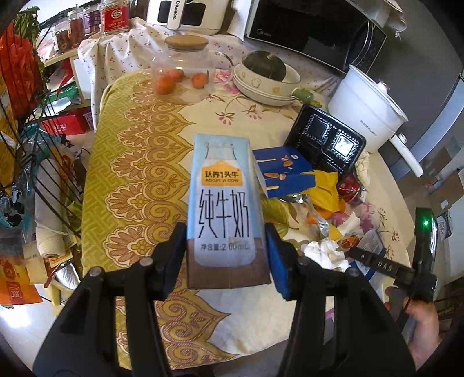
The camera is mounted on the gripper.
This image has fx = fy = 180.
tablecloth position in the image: (x=139, y=162)
